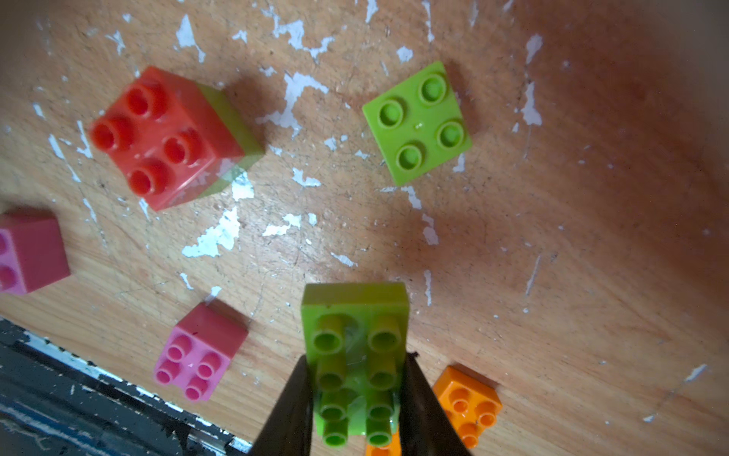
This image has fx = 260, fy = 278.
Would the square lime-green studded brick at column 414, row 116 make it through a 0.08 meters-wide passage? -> Yes
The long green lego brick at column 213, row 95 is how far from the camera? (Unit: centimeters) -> About 10.4 centimeters
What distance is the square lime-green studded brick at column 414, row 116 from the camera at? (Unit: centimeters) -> About 9.5 centimeters
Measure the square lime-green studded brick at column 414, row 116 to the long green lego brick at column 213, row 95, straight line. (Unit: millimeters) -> About 81 millimeters
